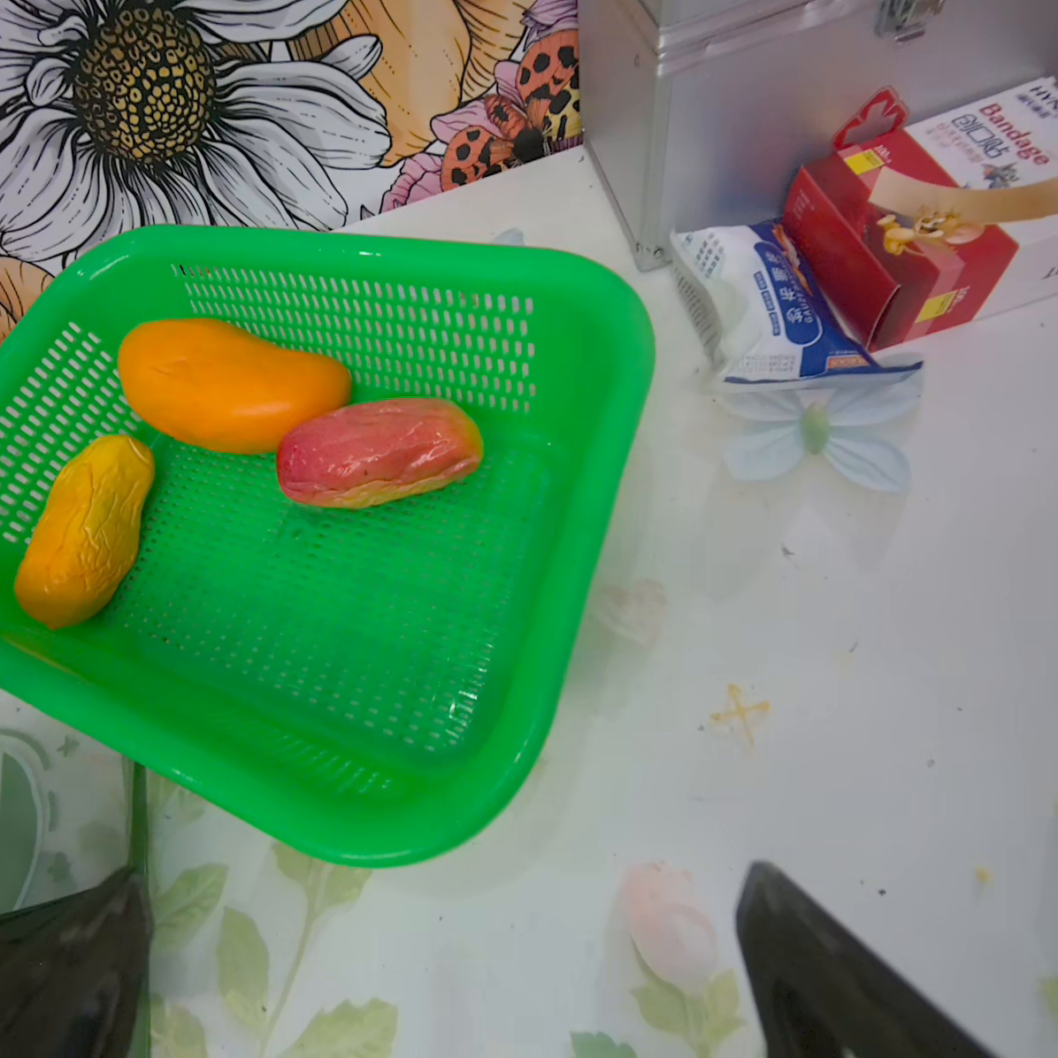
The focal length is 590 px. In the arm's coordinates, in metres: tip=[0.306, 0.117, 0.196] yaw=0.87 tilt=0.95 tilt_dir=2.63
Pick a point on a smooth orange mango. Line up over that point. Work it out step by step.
Smooth orange mango: at (233, 387)
Going straight down, the gripper lands at: (550, 881)
Gap right in the image ~ -0.163 m
Gap up in the image ~ 0.239 m
Image right, in the arm's axes = (cos(yaw), sin(yaw)) = (cos(0.87), sin(0.87)) = (0.645, 0.764)
Image up, in the arm's axes = (-sin(yaw), cos(yaw)) = (-0.764, 0.645)
Move = gap right * image right + gap up * image up = -0.163 * (0.645, 0.764) + 0.239 * (-0.764, 0.645) = (-0.288, 0.030) m
New position = tip + move = (0.306, 0.117) + (-0.288, 0.030) = (0.018, 0.147) m
Length of the move = sqrt((-0.288)**2 + 0.030**2) = 0.290 m
Lined up to begin with (within 0.02 m)? 0.290 >= 0.02, so no
